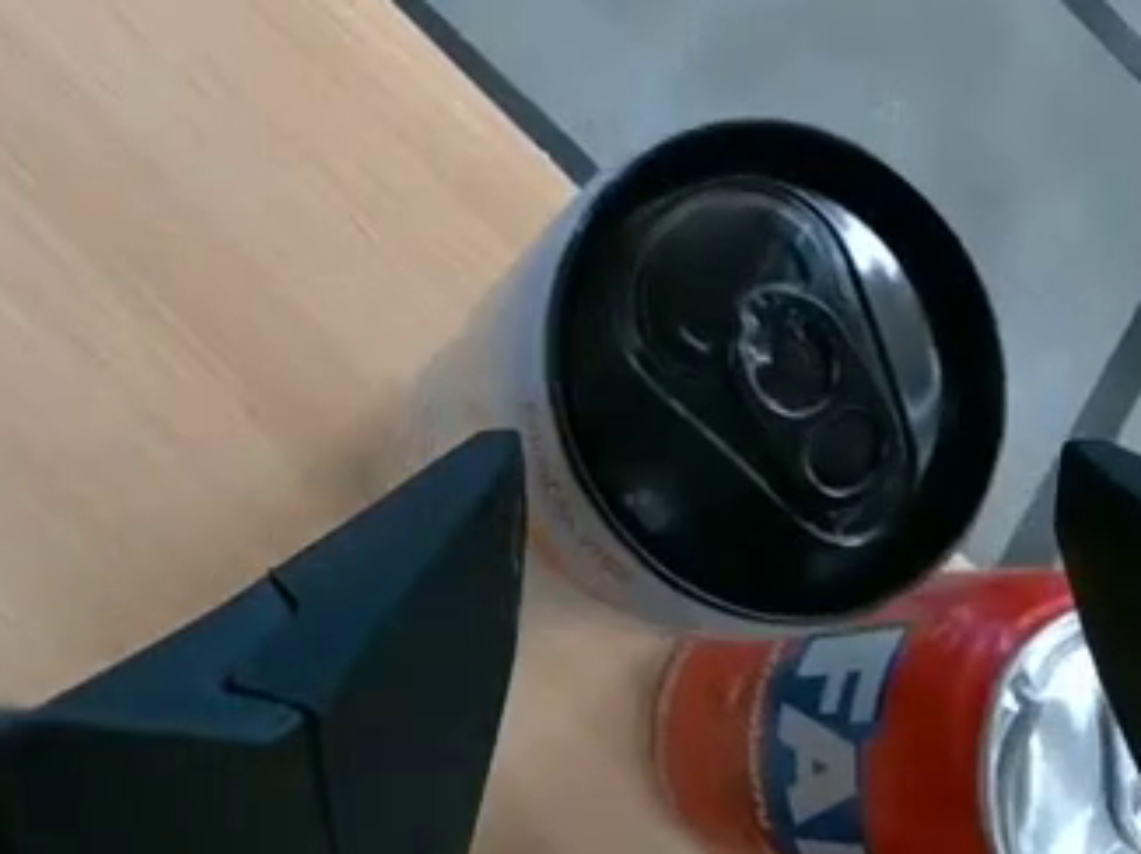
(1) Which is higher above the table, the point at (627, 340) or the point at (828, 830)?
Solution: point at (627, 340)
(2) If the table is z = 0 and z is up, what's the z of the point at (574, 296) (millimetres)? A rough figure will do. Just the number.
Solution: 152
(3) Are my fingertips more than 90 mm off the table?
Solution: Yep.
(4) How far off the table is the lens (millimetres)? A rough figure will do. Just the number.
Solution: 259
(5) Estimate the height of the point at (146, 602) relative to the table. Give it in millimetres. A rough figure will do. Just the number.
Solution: 0
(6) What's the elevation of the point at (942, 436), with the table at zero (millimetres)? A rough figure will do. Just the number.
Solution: 157
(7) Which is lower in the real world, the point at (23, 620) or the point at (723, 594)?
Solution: point at (23, 620)
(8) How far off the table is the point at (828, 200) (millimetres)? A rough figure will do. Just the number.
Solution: 155
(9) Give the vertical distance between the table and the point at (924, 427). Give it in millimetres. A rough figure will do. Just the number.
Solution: 157
